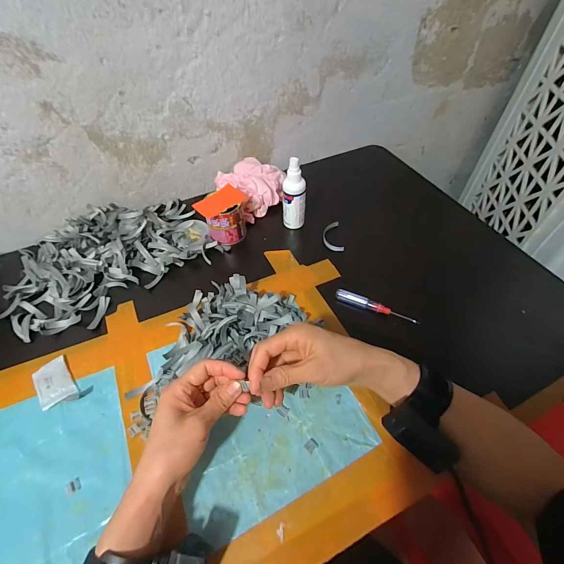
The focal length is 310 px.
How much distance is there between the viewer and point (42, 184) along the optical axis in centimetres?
50.3

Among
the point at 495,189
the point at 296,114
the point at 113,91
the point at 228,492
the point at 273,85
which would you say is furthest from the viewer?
the point at 495,189

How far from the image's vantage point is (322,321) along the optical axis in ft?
1.45

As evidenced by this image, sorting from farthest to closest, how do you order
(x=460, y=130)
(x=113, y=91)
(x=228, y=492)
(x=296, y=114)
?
1. (x=460, y=130)
2. (x=296, y=114)
3. (x=113, y=91)
4. (x=228, y=492)

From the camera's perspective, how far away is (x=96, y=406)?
0.38m

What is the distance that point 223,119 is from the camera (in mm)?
557

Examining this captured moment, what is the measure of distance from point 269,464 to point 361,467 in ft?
0.33

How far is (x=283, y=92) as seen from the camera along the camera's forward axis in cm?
56.9

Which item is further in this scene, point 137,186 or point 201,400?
point 137,186

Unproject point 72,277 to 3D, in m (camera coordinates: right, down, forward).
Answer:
(-0.336, -0.007, 0.492)

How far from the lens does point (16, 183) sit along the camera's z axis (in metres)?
0.49

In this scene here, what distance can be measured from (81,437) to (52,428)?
0.04m

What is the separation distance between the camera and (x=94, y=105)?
0.46 metres

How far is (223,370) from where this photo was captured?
32.1cm

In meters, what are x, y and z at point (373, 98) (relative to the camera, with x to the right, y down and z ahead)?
(0.198, -0.396, 0.661)

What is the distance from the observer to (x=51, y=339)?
44.3 cm

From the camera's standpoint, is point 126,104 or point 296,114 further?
point 296,114

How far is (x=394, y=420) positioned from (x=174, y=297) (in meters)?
0.36

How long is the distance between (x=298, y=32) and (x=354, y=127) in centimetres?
24.0

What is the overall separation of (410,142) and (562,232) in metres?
0.40

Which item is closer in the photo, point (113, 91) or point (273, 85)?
point (113, 91)

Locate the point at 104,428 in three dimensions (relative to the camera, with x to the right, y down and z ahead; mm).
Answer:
(-211, 174, 364)

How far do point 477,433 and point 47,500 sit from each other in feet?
1.44
